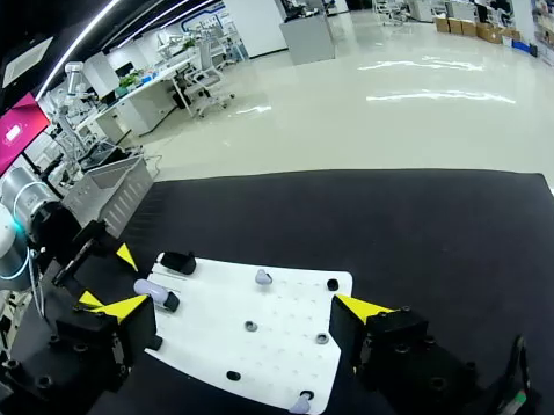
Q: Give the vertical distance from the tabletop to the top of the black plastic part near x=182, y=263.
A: It reaches 3.4 centimetres.
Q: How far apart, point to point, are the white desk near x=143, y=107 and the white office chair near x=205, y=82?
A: Roughly 132.7 centimetres in a straight line.
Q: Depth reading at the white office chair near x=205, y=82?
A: About 284.7 centimetres from the camera.
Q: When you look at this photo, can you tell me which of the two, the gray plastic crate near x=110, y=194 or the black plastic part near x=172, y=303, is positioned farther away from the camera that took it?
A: The gray plastic crate is more distant.
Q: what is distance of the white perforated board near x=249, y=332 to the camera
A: Depth: 25.1 centimetres.
